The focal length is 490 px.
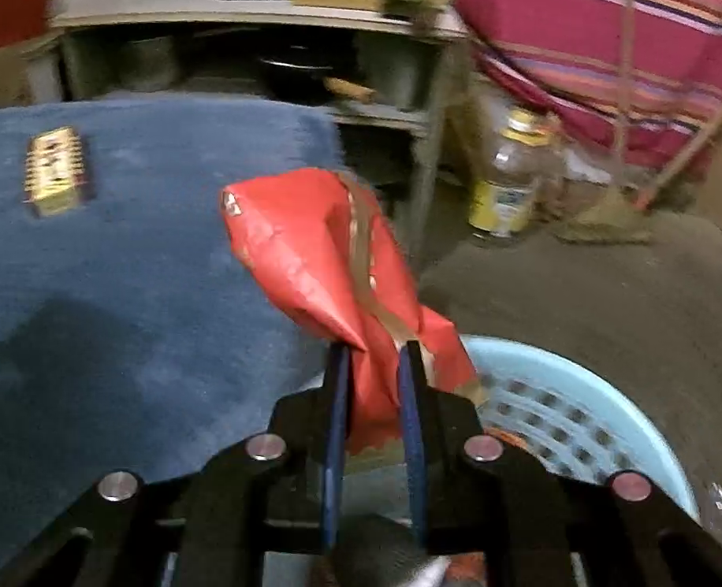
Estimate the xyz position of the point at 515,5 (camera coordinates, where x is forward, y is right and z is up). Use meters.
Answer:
(1.002, 0.383, 0.700)

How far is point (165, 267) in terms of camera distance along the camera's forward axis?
0.320 meters

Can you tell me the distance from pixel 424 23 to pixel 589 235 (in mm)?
786

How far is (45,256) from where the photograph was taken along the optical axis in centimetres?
32.0

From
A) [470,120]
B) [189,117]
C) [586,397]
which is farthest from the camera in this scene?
[470,120]

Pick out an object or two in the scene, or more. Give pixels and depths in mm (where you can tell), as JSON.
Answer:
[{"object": "clear plastic bottle", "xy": [508, 184]}, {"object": "crumpled red wrapper", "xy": [327, 255], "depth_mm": 126}, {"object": "light blue plastic basket", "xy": [591, 421], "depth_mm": 287}]

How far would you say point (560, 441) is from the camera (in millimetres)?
312

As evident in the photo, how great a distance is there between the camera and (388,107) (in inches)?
33.39

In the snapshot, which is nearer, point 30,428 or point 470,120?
point 30,428

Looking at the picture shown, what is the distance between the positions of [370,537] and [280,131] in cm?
39.0

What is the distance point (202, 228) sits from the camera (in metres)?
0.350

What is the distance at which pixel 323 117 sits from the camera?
1.773 ft

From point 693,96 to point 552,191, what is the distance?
55.3 centimetres

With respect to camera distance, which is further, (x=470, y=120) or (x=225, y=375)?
(x=470, y=120)

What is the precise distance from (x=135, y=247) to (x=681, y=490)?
40.0 centimetres

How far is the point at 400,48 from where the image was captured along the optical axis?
781 mm

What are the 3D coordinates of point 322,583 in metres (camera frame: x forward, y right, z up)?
(0.328, -0.030, -0.227)

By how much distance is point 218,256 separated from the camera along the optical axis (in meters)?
0.333
